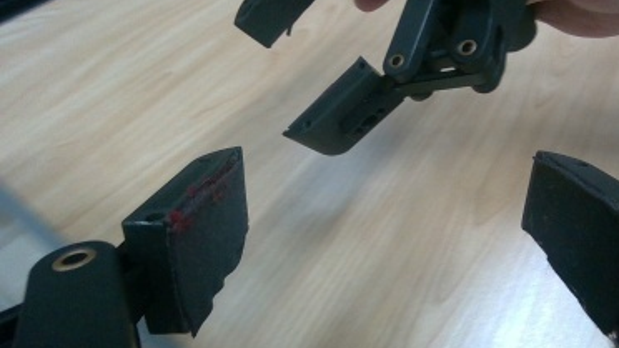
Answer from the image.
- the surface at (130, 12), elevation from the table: 0 centimeters
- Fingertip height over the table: 12 centimeters
